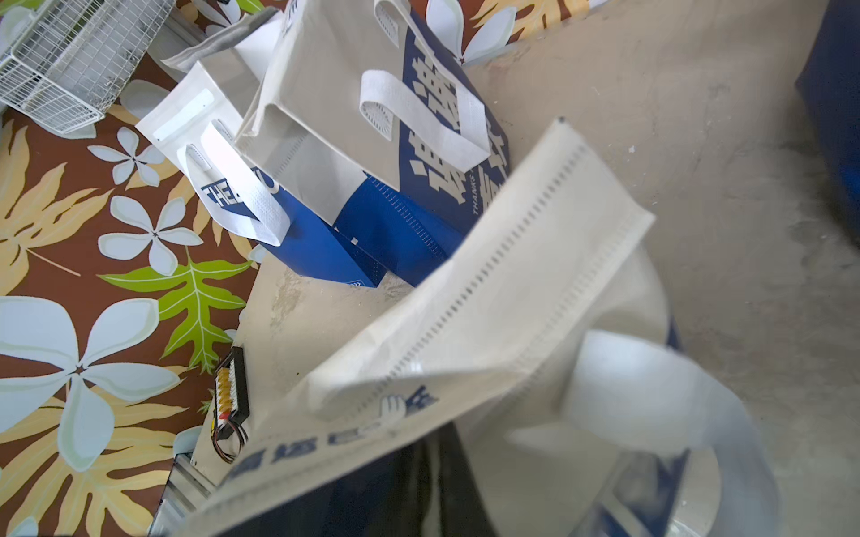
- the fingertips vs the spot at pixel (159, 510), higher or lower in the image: Higher.
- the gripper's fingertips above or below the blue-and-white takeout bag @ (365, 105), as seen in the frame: Below.
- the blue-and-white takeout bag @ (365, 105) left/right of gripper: Left.
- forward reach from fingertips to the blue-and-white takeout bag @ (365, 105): 15 centimeters.
